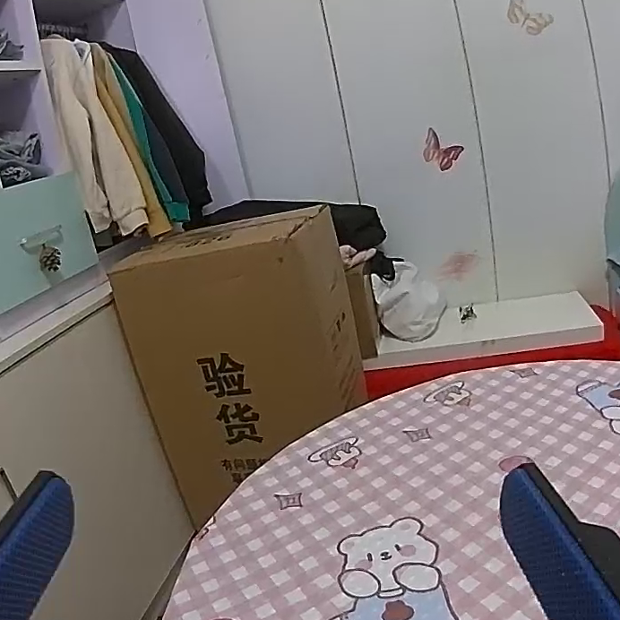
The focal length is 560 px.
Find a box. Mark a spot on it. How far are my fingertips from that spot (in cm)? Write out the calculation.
Where the fingertips would meet: at (291, 469), depth ≈ 12.9 cm
Box: at (361, 286), depth ≈ 148.3 cm
Forward = object depth - fingertip depth = 148.3 - 12.9 = 135.4 cm
Right of the fingertips ≈ 19.9 cm
Down from the fingertips ≈ -11.9 cm
Total distance = sqrt(forward^2 + right^2 + down^2) = sqrt(135.4^2 + 19.9^2 + (-11.9)^2) = 137.4 cm
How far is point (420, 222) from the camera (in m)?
1.669
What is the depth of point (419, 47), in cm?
148.0
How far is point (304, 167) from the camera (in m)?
1.695
